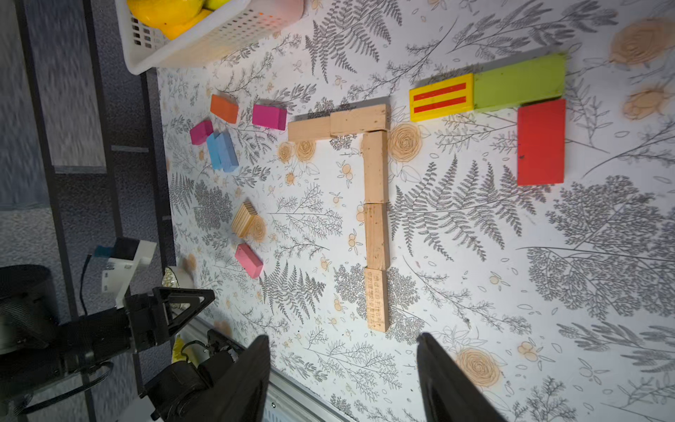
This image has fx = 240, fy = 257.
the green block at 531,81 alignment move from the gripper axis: 15 centimetres right, then 9 centimetres up.
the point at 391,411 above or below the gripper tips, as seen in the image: Below.
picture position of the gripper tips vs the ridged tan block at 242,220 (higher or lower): Lower.
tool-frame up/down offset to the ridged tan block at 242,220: 11 centimetres down.
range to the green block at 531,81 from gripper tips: 23 centimetres.
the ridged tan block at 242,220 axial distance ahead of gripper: 31 centimetres.
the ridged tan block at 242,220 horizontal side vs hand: Left.
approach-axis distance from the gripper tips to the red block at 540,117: 14 centimetres.
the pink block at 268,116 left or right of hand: Left.
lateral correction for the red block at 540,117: Right.
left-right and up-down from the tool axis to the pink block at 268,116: 11 centimetres left, then 5 centimetres up.
